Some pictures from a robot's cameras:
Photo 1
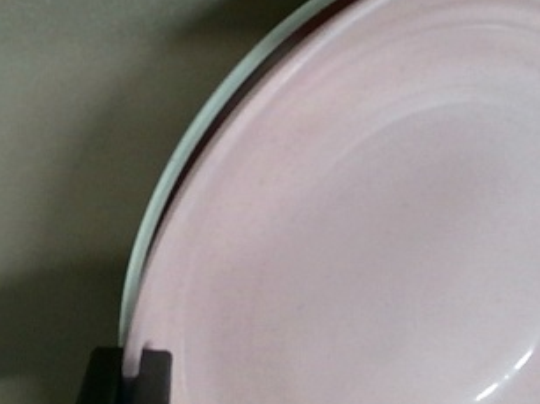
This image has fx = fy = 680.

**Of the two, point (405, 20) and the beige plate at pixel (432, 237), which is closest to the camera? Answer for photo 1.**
point (405, 20)

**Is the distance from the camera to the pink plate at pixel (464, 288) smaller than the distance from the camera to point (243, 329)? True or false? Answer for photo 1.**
False

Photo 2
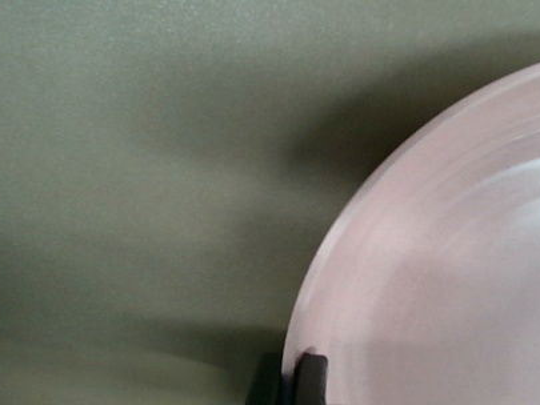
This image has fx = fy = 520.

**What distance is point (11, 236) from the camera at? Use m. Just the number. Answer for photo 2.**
0.173

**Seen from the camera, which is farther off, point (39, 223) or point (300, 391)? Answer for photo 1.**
point (300, 391)

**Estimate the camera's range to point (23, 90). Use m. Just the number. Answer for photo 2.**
0.160

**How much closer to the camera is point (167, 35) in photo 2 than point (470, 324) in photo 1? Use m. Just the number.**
0.065

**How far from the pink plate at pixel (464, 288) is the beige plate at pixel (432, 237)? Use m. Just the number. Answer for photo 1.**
0.023

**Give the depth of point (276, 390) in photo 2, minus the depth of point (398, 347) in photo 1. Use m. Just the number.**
-0.067

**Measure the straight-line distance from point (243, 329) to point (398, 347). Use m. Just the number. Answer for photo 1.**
0.052

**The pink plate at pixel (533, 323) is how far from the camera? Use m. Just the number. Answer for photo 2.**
0.158

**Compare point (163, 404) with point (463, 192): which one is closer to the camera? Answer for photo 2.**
point (463, 192)

